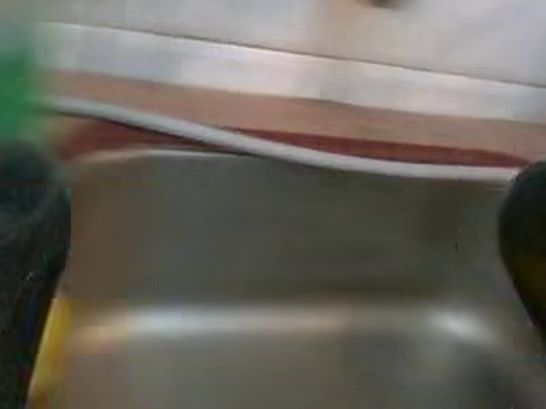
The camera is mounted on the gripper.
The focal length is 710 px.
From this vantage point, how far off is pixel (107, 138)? 42.4 cm
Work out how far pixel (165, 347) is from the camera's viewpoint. 48.8 cm
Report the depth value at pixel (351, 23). 52.6 cm
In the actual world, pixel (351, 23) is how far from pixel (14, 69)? 30.6 cm
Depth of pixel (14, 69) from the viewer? 28.4 cm
